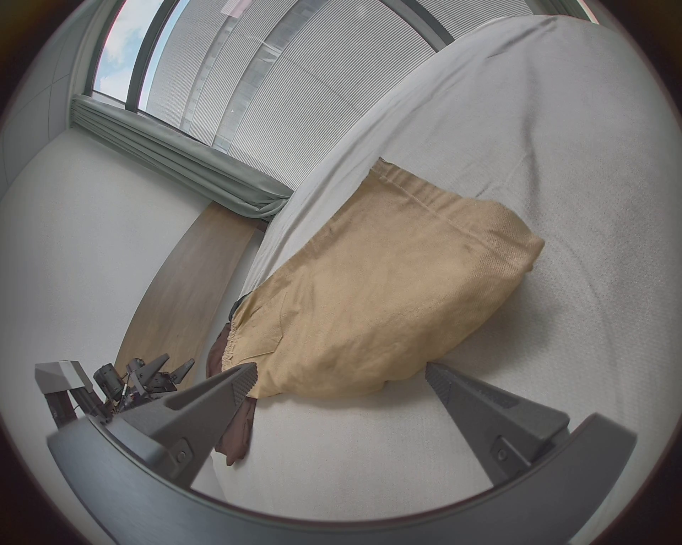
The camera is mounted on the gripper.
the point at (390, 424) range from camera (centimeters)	10
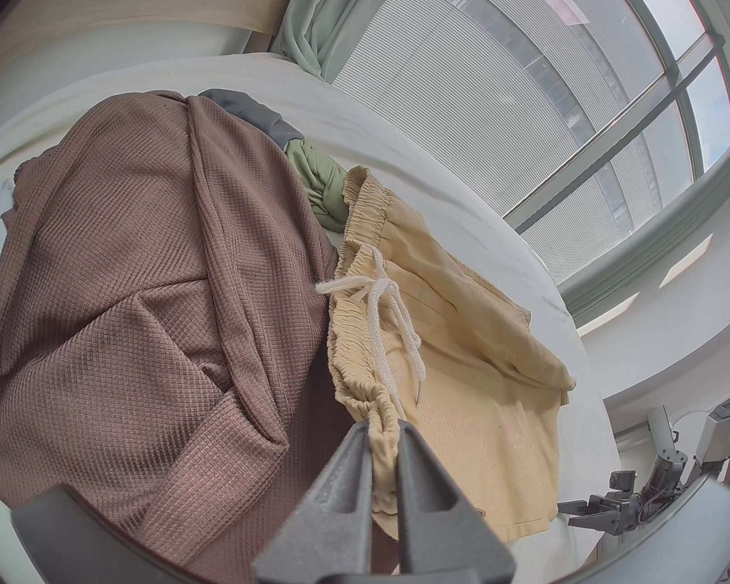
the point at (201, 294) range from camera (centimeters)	11
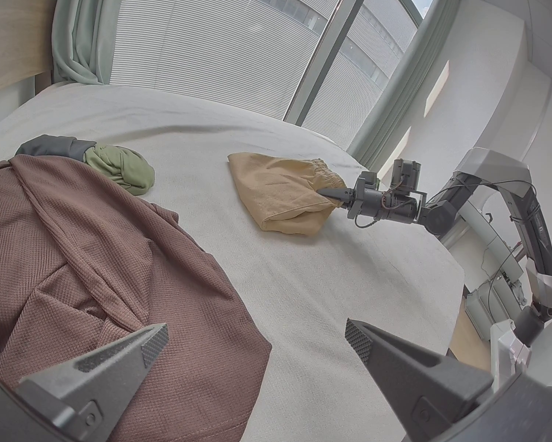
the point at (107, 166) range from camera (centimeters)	21
